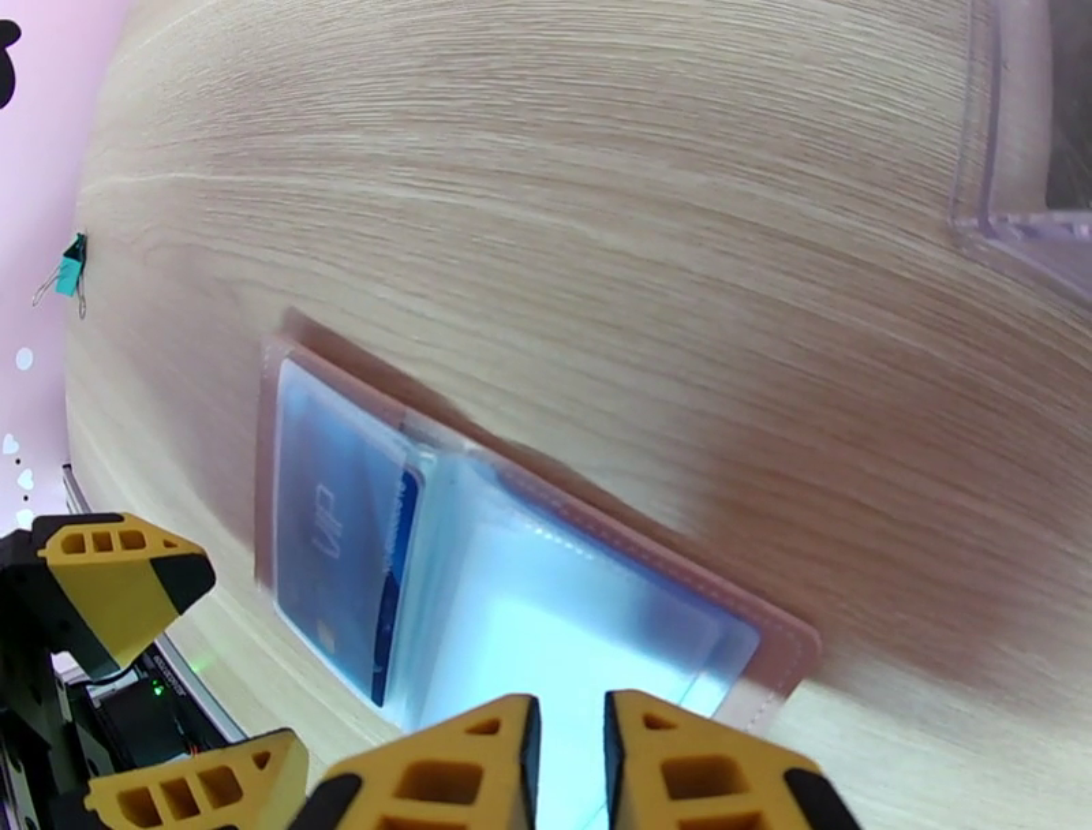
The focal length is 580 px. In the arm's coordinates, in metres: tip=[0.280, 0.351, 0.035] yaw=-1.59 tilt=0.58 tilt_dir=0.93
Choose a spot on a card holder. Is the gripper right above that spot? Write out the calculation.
Card holder: pixel (587, 630)
Spot straight below the gripper: (633, 648)
Gap right in the image ≈ -0.010 m
Gap up in the image ≈ 0.003 m
Image right, in the arm's axes = (cos(yaw), sin(yaw)) = (cos(-1.59), sin(-1.59)) = (-0.019, -1.000)
Image up, in the arm's axes = (-sin(yaw), cos(yaw)) = (1.000, -0.019)
Move = gap right × image right + gap up × image up = -0.010 × (-0.019, -1.000) + 0.003 × (1.000, -0.019) = (0.003, 0.010) m
New position = tip + move = (0.280, 0.351) + (0.003, 0.010) = (0.283, 0.361) m
Length of the move = √(0.003² + 0.010²) = 0.010 m
Lined up (within 0.02 m)? 0.010 < 0.02, so yes
